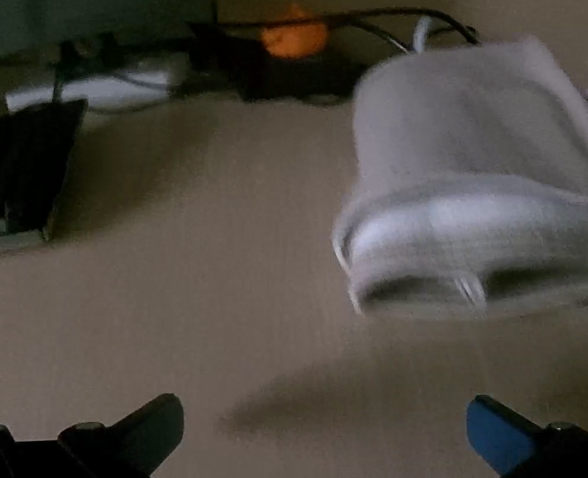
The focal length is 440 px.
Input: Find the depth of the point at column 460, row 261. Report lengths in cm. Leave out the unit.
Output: 17
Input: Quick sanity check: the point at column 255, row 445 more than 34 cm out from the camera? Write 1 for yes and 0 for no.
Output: 0
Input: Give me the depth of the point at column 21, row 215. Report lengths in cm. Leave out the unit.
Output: 22
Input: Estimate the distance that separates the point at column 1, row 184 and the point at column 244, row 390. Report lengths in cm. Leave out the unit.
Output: 19
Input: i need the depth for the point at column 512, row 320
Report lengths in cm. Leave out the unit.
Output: 19
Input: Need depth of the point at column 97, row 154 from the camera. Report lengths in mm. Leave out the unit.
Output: 305
